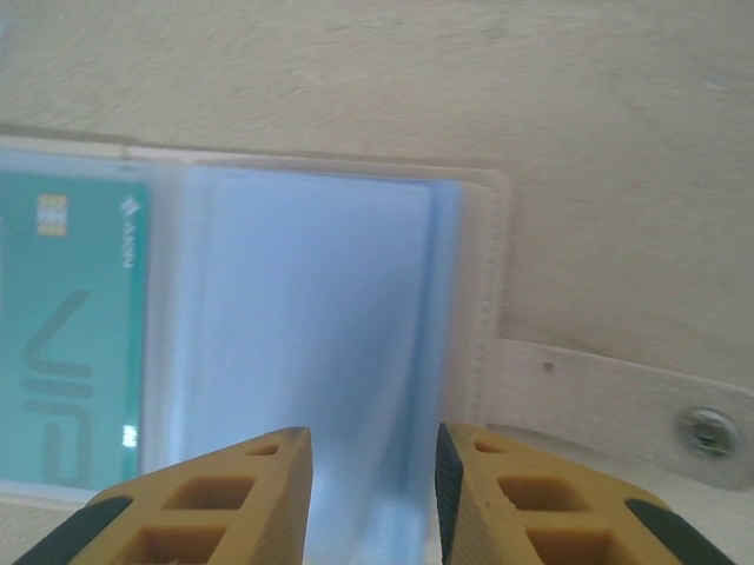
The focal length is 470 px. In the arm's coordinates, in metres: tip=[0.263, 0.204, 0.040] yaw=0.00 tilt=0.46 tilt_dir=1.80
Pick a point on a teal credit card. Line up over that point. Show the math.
Teal credit card: at (74, 234)
Spot straight below the gripper: (389, 410)
Offset right in the picture ≈ -0.086 m
Offset up in the picture ≈ 0.045 m
Picture right, in the arm's axes = (cos(yaw), sin(yaw)) = (cos(0.00), sin(0.00)) = (1.000, 0.000)
Picture up, in the arm's axes = (-sin(yaw), cos(yaw)) = (0.000, 1.000)
Move = offset right × picture right + offset up × picture up = -0.086 × (1.000, 0.000) + 0.045 × (0.000, 1.000) = (-0.086, 0.045) m
New position = tip + move = (0.263, 0.204) + (-0.086, 0.045) = (0.177, 0.249) m
Length of the move = √((-0.086)² + 0.045²) = 0.097 m
Already lined up (within 0.02 m)? 0.097 ≥ 0.02, so no
